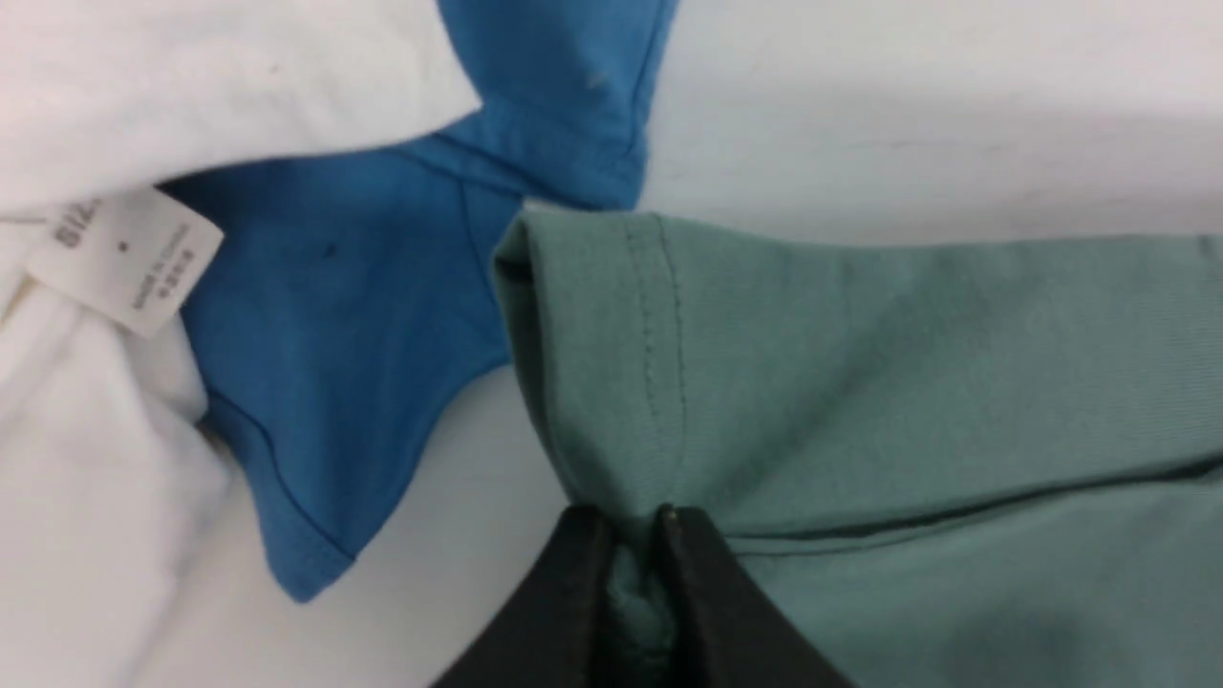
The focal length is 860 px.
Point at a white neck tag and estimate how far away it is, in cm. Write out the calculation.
Pixel: (125, 254)
Edges: (52, 211), (192, 286)
Size in pixels = √((192 − 52)² + (286 − 211)²) = 159 px
True size ≈ 2.6 cm
Depth = focal length × true size / size in pixels = 860 × 2.6 / 159 = 14.1 cm
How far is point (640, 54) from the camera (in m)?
0.187
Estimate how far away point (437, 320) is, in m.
0.185
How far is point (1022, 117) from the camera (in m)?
0.199
